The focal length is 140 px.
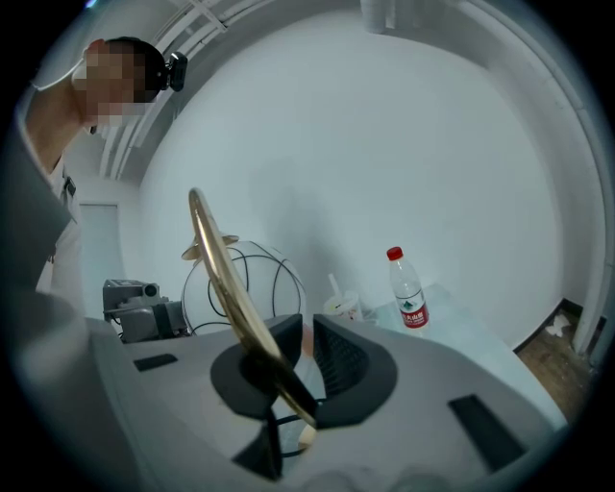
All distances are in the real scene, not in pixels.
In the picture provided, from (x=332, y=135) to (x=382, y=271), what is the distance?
1.674ft

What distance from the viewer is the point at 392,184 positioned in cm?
41.7

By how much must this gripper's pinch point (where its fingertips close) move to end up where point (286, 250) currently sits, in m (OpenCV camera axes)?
(-0.069, -0.025, 0.402)

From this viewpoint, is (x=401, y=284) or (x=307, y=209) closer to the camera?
(x=401, y=284)

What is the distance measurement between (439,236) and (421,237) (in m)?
0.07

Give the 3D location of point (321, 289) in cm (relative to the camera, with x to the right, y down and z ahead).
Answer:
(4.6, 16.3, 48.2)

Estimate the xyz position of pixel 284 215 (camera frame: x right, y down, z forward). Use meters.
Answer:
(-0.083, -0.095, 0.504)

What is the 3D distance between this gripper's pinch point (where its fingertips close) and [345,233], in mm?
380

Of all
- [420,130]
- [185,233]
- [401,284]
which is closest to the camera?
[401,284]

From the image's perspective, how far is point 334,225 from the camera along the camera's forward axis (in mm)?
461

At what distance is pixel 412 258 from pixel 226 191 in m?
0.77

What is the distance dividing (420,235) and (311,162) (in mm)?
445

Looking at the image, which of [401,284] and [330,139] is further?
[330,139]

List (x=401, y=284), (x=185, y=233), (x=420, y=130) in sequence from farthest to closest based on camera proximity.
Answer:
1. (x=185, y=233)
2. (x=420, y=130)
3. (x=401, y=284)

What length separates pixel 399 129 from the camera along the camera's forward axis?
396 mm

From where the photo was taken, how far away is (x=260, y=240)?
1.737 ft

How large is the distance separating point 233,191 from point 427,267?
79.3 cm

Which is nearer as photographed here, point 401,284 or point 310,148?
point 401,284

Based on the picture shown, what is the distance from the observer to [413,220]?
0.41 m

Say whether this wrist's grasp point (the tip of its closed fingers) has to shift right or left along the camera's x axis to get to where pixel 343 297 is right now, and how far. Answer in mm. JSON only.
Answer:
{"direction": "right", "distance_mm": 96}

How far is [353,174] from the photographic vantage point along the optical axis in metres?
0.44

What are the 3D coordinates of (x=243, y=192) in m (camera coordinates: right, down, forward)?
(-0.264, -0.204, 0.546)

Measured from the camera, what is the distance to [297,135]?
479mm

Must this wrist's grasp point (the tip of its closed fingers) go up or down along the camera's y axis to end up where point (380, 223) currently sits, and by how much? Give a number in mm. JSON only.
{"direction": "up", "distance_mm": 114}

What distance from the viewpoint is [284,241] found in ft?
1.67

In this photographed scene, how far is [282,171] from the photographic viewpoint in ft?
1.64

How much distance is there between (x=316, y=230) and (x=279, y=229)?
0.14m
